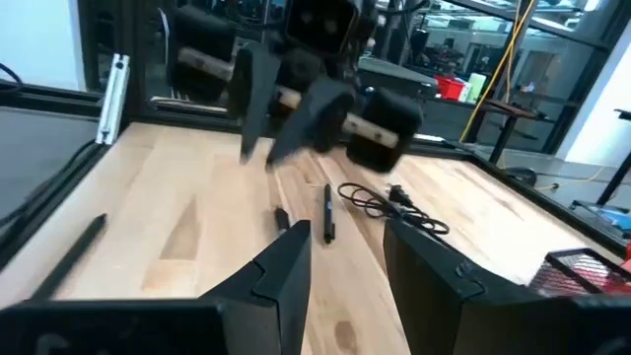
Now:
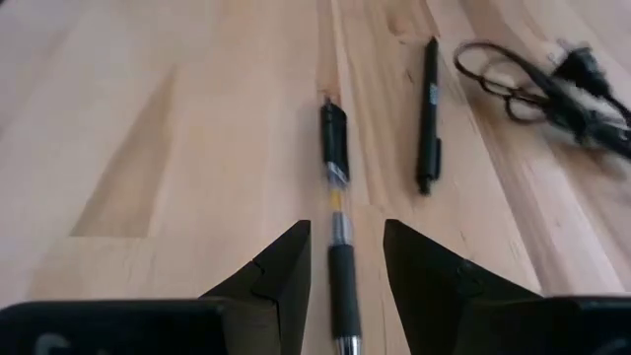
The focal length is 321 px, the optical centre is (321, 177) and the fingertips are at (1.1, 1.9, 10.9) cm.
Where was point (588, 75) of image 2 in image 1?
[400, 196]
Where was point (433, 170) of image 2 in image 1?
[331, 234]
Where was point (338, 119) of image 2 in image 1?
[284, 215]
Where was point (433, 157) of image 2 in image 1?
[331, 230]
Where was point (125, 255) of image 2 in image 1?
[188, 266]
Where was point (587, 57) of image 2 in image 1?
[399, 189]
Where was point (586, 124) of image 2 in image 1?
[399, 214]
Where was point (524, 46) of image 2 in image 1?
[374, 187]
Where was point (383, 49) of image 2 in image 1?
[302, 189]
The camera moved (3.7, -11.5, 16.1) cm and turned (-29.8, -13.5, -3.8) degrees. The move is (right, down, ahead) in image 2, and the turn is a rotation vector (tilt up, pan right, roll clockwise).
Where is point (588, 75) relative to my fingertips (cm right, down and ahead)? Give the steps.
Match in image 1: (400, 196)
Lens distortion: small
Without the rotation = (400, 196) rotated by (29.8, 13.5, 3.8) degrees = (508, 19)
Shift in x = 508 - 588 = -80 px
Pixels from centre = 508 - 321 = 187 px
Depth = (focal length × move right - pixels from centre × move ahead) / shift = (321 × 3.7 - 187 × 16.1) / (-80) = (1187.7 - 3010.7) / (-80) = -1823 / (-80) = 22.8 cm
Right of the camera ≈ 19.2 cm
Down from the camera ≈ -7.4 cm
From the fingertips = (right, down, depth) - fingertips = (19.2, -7.4, 22.8) - (1.1, 1.9, 10.9) = (18.1, -9.3, 11.9) cm
Between the fingers? no
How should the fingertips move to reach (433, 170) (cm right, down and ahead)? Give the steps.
Match in image 1: (331, 234)
Lens distortion: small
Without the rotation = (331, 234) rotated by (29.8, 13.5, 3.8) degrees = (415, 63)
Shift in y = 63 - 170 = -107 px
Pixels from centre = 63 - 177 = -114 px
Depth = (focal length × move down - pixels from centre × move ahead) / shift = (321 × (-11.5) - (-114) × 16.1) / (-107) = (-3691.5 - (-1835.4)) / (-107) = -1856.1 / (-107) = 17.3 cm
Right of the camera = (x - centre x) × depth / focal length = (433 - 321) × 17.3 / 321 = 6.0 cm
Down from the camera = (y - centre y) × depth / focal length = (170 - 177) × 17.3 / 321 = -0.4 cm
From the fingertips = (right, down, depth) - fingertips = (6.0, -0.4, 17.3) - (1.1, 1.9, 10.9) = (4.9, -2.3, 6.4) cm
Between the fingers? no
